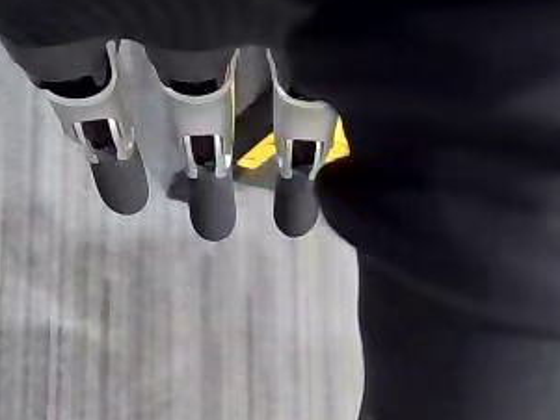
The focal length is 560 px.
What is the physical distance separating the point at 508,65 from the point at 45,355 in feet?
2.073

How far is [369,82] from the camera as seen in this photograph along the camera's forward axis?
5.7 cm

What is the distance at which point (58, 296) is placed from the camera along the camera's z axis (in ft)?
2.033

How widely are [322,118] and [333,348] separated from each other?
2.161ft

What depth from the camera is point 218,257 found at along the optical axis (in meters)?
0.716

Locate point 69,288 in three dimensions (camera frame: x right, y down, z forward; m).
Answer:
(-0.229, 0.089, 0.627)

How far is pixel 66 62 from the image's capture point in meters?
0.118

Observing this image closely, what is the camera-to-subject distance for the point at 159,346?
25.50 inches

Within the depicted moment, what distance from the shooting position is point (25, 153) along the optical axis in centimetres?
65.2

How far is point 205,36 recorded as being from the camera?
82mm

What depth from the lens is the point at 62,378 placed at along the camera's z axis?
595 mm

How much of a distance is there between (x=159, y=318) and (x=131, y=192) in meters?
0.505

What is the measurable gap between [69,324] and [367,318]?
23.74 inches

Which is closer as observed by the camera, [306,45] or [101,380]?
[306,45]

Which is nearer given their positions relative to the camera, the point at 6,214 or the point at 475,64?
the point at 475,64

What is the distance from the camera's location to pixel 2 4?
90mm

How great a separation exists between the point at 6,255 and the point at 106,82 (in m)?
0.543

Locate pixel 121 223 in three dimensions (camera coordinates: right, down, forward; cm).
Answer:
(-18.2, 1.9, 67.2)

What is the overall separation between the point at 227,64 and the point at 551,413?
0.109 meters

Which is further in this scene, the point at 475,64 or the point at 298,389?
the point at 298,389

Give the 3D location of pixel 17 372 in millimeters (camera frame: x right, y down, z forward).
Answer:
(-270, 169, 581)
